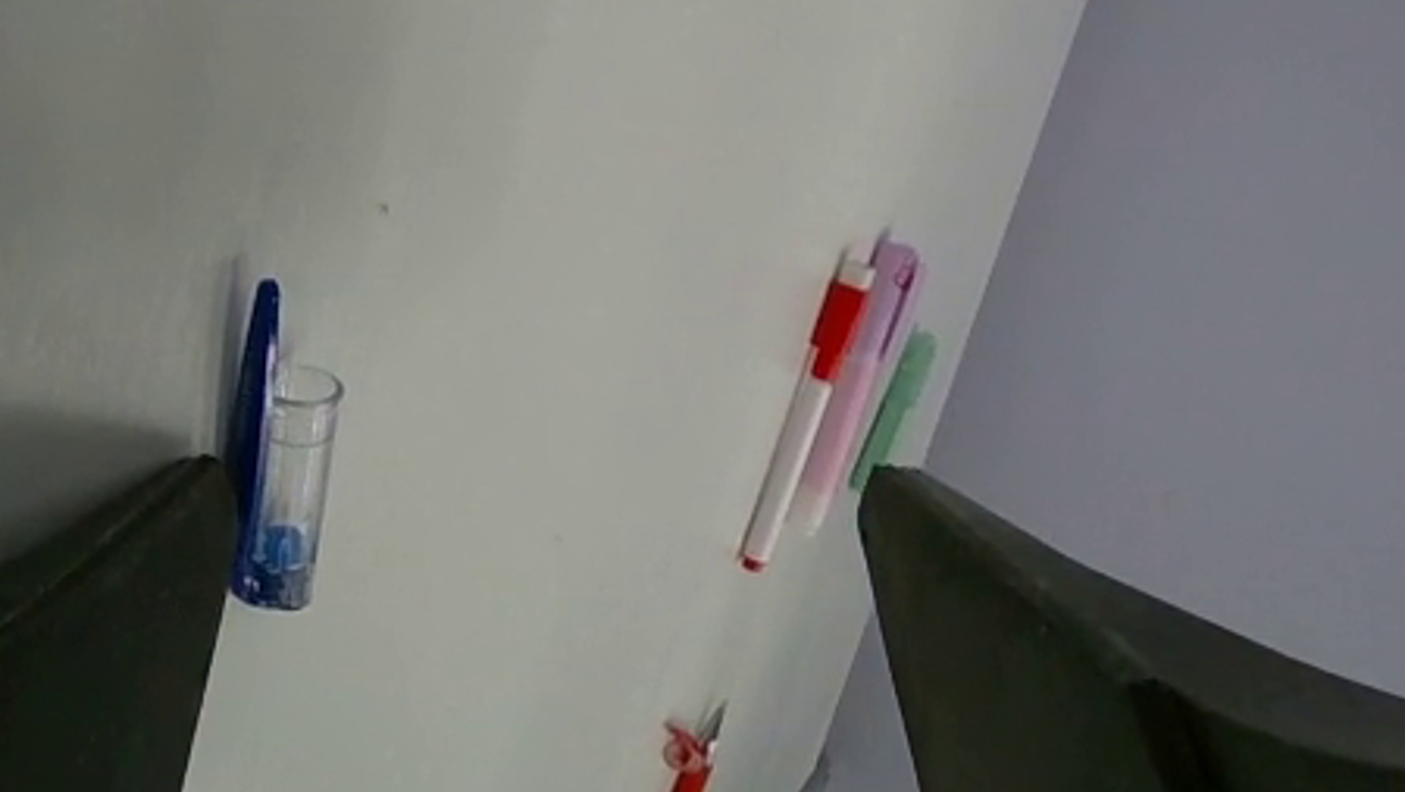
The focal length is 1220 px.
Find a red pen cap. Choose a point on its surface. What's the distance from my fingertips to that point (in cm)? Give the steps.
Where the fingertips would meet: at (555, 492), depth ≈ 14.9 cm
Red pen cap: at (849, 292), depth ≈ 40.7 cm
Forward = object depth - fingertip depth = 40.7 - 14.9 = 25.8 cm
Right of the fingertips ≈ 9.5 cm
Down from the fingertips ≈ -3.3 cm
Total distance = √(forward² + right² + down²) = √(25.8² + 9.5² + (-3.3)²) = 27.7 cm
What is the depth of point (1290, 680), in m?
0.083
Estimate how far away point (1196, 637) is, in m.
0.092
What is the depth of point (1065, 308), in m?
0.871
